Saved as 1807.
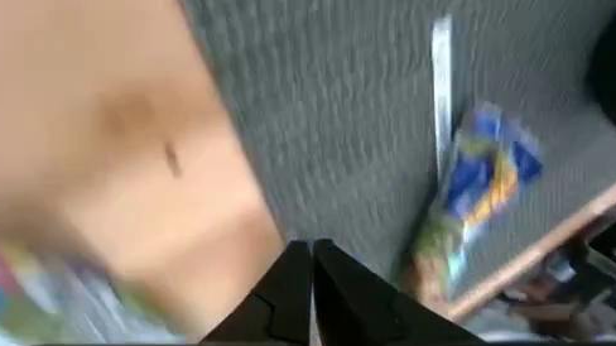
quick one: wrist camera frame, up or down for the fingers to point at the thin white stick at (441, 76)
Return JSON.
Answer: {"value": "up"}
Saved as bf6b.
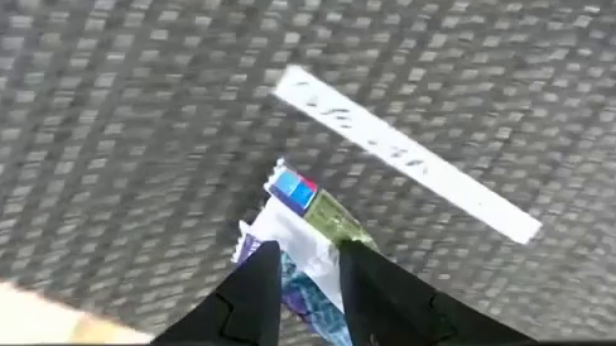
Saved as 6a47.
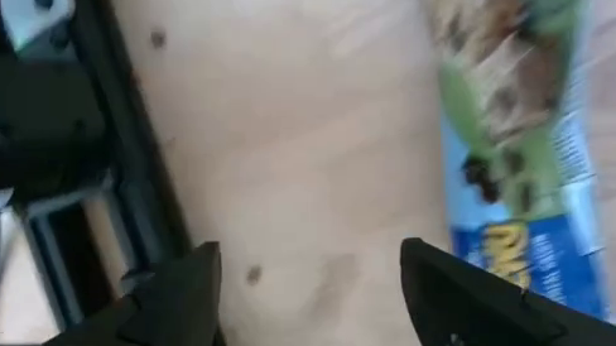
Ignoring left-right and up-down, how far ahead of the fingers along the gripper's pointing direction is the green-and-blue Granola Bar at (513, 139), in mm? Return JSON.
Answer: {"value_mm": 26}
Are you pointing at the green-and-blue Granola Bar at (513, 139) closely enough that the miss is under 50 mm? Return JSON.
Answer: {"value": false}
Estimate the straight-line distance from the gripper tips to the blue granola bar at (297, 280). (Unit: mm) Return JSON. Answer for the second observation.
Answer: {"value_mm": 12}
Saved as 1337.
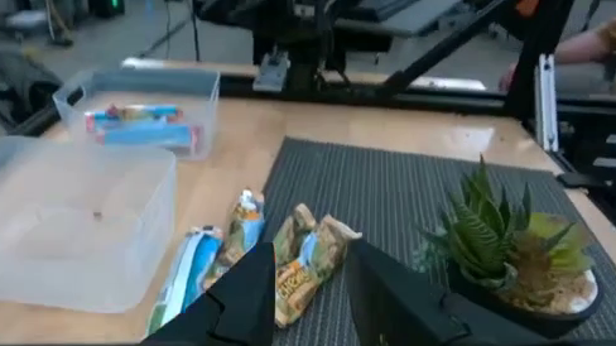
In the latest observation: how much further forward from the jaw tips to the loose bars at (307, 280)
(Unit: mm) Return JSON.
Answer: {"value_mm": 203}
